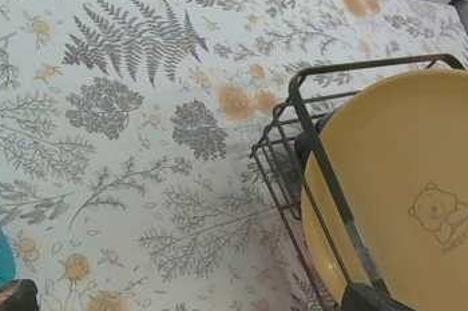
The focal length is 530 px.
gripper tip distance to the yellow-orange plate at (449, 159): 10.0 inches.
